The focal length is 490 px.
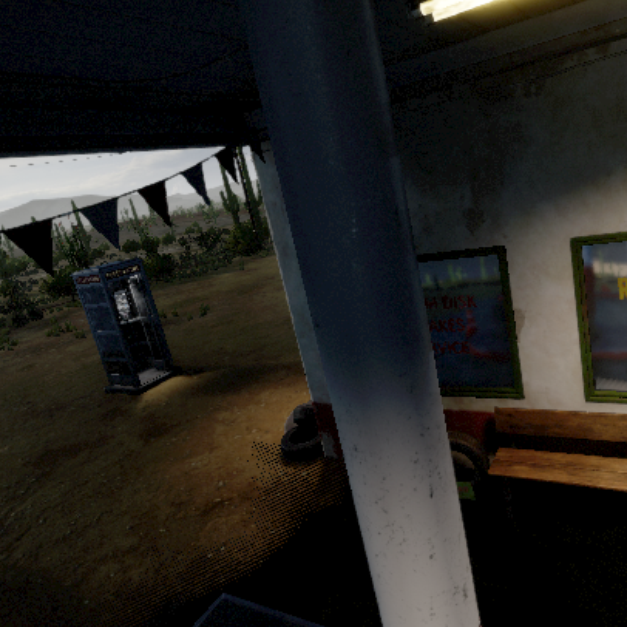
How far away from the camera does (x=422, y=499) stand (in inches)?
46.4

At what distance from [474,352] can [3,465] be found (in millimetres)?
8118

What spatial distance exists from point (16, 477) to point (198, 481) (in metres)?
3.50

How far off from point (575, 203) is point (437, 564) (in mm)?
3737

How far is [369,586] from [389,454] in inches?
148

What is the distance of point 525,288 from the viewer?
4.46m

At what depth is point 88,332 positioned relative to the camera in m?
19.1

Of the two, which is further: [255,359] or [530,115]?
[255,359]

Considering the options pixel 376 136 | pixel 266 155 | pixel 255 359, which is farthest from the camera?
pixel 255 359

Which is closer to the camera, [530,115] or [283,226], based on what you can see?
[530,115]

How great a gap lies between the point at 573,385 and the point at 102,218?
433 cm

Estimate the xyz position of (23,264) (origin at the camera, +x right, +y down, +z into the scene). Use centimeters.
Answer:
(-4393, -753, 8110)

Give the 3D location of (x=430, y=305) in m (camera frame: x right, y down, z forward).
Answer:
(1.25, -0.09, 5.14)

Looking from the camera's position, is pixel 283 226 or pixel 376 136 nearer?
pixel 376 136

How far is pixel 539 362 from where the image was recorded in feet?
15.1

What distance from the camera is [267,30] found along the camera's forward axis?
97 centimetres

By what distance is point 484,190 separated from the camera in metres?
4.40

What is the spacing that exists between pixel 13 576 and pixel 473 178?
6.41 meters

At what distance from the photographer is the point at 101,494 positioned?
7.08 metres

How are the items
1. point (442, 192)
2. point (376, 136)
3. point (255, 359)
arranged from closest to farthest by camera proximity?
point (376, 136) < point (442, 192) < point (255, 359)

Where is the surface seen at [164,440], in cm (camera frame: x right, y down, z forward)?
(-236, 206, 833)

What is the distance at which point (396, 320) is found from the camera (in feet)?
3.54

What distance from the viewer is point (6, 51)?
2590 millimetres
